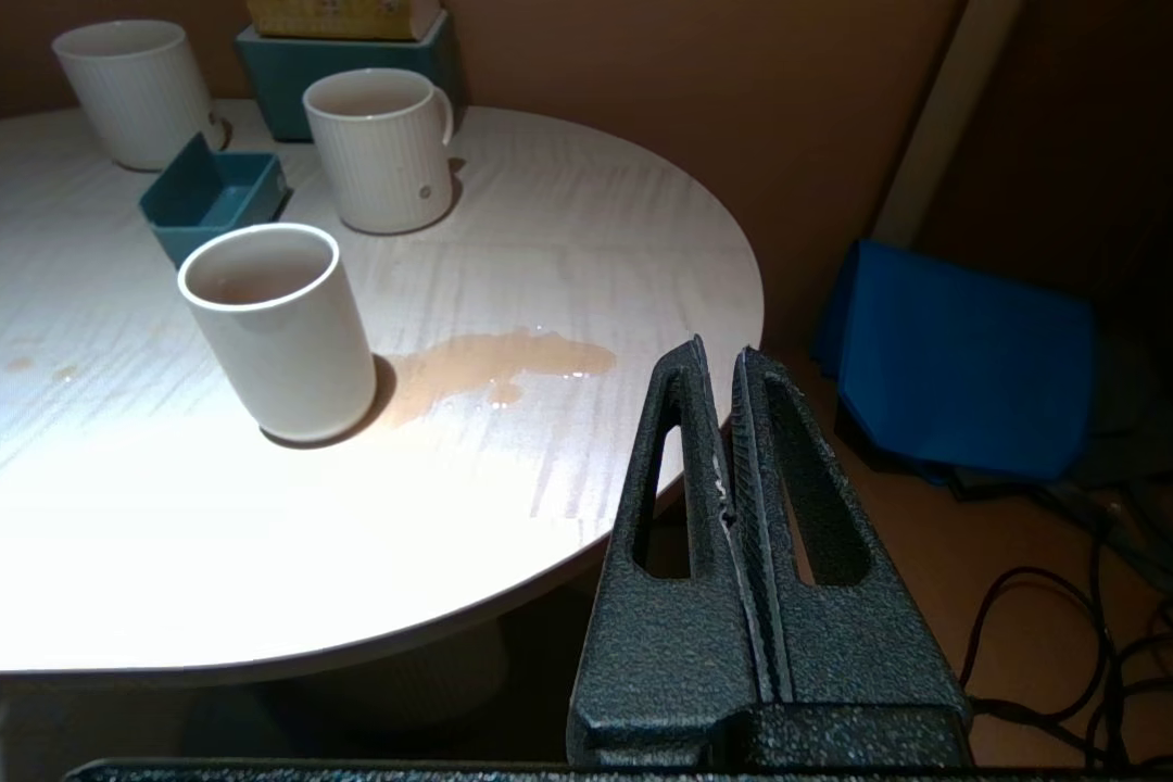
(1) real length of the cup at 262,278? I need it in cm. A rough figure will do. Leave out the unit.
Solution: 12
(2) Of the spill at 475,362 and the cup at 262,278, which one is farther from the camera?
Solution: spill
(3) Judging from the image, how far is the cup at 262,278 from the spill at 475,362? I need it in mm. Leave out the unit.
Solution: 125
